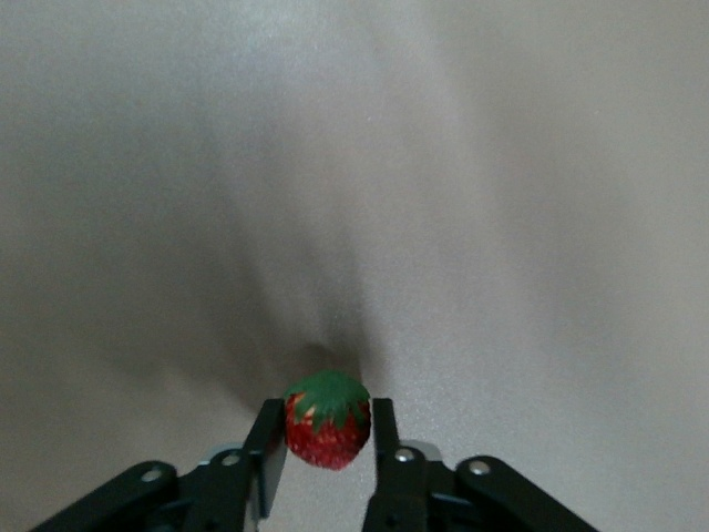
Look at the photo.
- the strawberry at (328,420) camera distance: 138 millimeters
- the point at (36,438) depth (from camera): 156 millimeters
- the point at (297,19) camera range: 175 millimeters
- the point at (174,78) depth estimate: 167 millimeters
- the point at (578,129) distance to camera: 189 millimeters
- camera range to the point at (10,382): 156 millimeters
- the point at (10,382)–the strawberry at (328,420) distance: 120 millimeters
